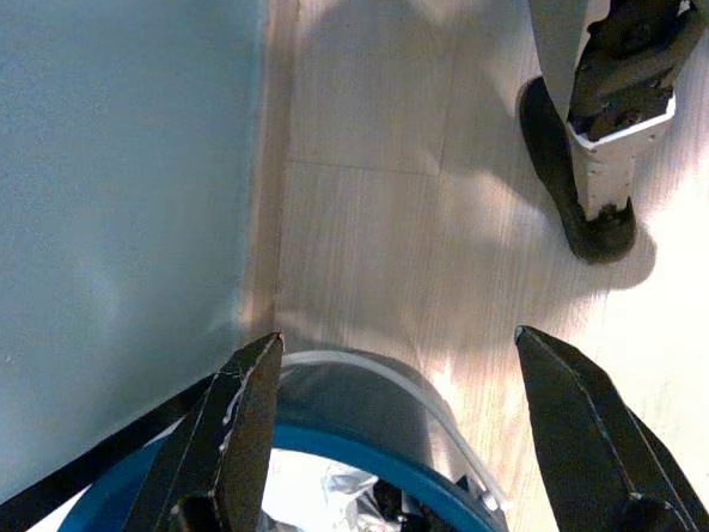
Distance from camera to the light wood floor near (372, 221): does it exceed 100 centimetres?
no
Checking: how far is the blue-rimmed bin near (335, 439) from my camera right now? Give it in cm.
around 25.2 centimetres
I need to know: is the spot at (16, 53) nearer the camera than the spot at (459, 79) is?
yes
